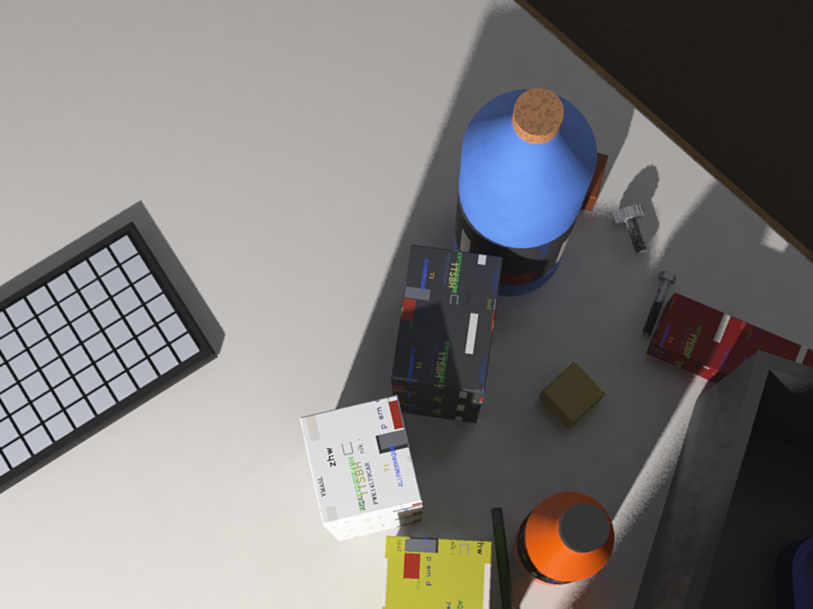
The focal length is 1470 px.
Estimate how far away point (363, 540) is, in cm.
113.1
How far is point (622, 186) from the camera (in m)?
1.189
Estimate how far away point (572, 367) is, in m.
1.123
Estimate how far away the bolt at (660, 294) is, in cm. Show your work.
True span ≈ 5.5 cm
Opposite edges: (644, 335), (669, 272)
Apparent span = √((669 - 644)² + (335 - 272)²) = 68 px
Distance from the camera = focal length × true span / apparent span = 1470 × 5.5 / 68 = 118.9 cm
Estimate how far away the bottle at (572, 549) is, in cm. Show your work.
True span ≈ 5.8 cm
Opposite edges: (533, 509), (595, 572)
Apparent span = √((595 - 533)² + (572 - 509)²) = 88 px
Distance from the camera = focal length × true span / apparent span = 1470 × 5.8 / 88 = 96.9 cm
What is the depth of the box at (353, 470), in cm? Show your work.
True span ≈ 6.5 cm
Opposite edges: (313, 480), (411, 457)
Apparent span = √((411 - 313)² + (480 - 457)²) = 101 px
Distance from the camera = focal length × true span / apparent span = 1470 × 6.5 / 101 = 94.6 cm
